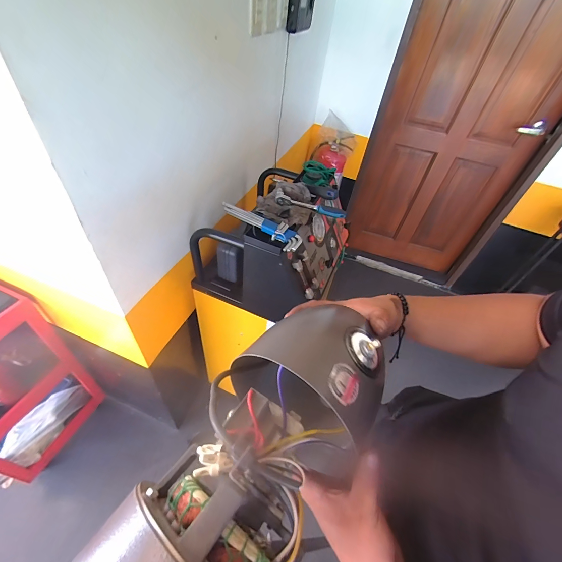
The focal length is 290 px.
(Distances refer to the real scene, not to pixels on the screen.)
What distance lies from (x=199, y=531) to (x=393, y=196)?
1.900 metres

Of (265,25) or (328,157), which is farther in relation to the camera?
(328,157)

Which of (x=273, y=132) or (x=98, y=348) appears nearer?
(x=98, y=348)

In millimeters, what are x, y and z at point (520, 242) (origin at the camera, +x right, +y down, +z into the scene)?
(1286, -204, 1553)

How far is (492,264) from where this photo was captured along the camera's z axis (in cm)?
169.6

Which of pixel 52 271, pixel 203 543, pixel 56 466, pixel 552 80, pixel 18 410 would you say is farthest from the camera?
pixel 552 80

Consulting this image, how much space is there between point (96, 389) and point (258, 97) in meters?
1.234

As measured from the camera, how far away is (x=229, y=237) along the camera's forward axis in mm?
685

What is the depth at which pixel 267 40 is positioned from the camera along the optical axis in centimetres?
79.7

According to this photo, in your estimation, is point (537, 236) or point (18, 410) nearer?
point (18, 410)

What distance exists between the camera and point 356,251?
204.0cm

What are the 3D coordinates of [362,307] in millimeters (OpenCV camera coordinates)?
(107, 35, 379)

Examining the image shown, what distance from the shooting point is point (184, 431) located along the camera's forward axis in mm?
1249

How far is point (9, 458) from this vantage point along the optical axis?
935 millimetres

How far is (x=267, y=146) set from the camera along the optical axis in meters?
1.090

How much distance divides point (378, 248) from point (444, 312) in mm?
1695

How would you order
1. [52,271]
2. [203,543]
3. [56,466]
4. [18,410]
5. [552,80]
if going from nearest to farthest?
1. [203,543]
2. [52,271]
3. [18,410]
4. [56,466]
5. [552,80]

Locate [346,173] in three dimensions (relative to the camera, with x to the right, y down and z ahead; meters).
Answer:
(0.373, -0.614, 1.652)

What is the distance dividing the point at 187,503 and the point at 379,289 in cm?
199.1

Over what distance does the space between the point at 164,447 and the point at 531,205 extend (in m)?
2.021

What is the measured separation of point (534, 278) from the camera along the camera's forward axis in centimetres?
145.9

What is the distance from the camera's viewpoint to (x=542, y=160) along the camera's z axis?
1.450m

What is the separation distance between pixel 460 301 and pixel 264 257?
1.288 ft
